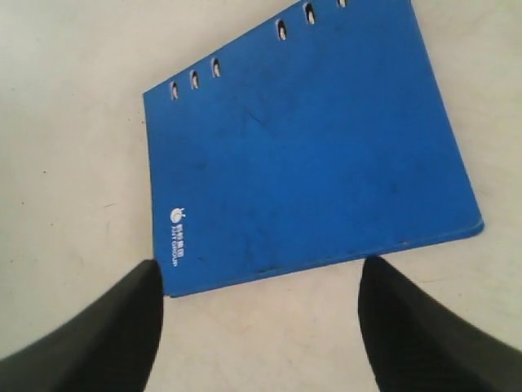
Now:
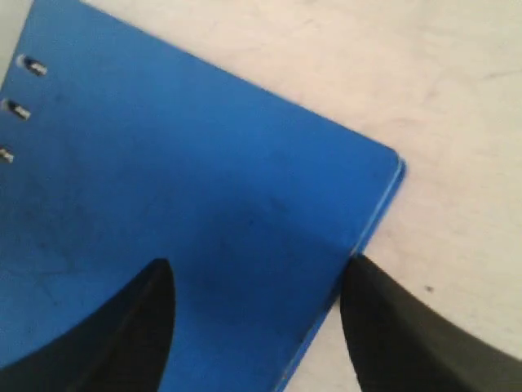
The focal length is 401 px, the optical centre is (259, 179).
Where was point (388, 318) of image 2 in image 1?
on the gripper
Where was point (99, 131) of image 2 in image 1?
[399, 160]
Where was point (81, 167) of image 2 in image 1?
[380, 188]
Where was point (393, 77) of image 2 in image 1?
out of view
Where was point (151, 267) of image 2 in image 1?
on the gripper
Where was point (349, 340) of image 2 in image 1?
on the gripper
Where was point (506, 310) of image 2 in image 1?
out of view
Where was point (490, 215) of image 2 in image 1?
out of view
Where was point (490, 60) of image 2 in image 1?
out of view
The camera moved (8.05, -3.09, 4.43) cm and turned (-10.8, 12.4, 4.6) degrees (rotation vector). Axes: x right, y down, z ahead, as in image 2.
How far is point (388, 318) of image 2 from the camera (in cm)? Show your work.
Match in image 1: it moves with the camera, so can't triangulate
Depth by eye ≈ 8.5 cm
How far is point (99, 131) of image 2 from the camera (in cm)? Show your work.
Match in image 1: (399, 160)
Lens distortion: small
With the camera's turn undone = (399, 160) rotated by (10.8, -12.4, -4.6) degrees = (305, 78)
Parallax in x = 305 - 99 = 206 px
Pixels from centre = 305 - 259 = 46 px
Depth = (focal length × move right - pixels from centre × move ahead) / parallax = (401 × 8.05 - 46 × 4.43) / 206 = (3228.05 - 203.78) / 206 = 3024.27 / 206 = 14.7 cm
